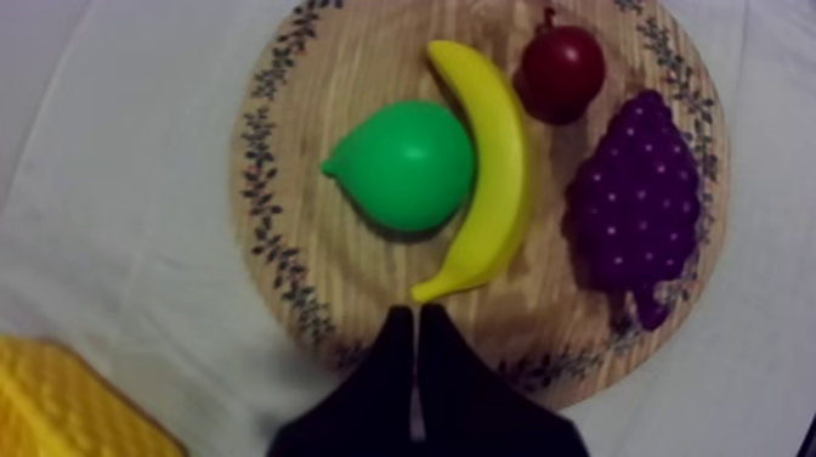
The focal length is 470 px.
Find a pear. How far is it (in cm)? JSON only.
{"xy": [401, 165], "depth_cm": 23.3}
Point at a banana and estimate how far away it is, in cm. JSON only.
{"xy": [491, 233], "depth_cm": 25.1}
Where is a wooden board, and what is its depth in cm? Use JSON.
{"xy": [341, 63], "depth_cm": 30.2}
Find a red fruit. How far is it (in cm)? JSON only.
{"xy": [559, 78], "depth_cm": 24.3}
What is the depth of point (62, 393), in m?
0.238
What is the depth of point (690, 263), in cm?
25.1
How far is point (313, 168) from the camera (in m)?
0.298
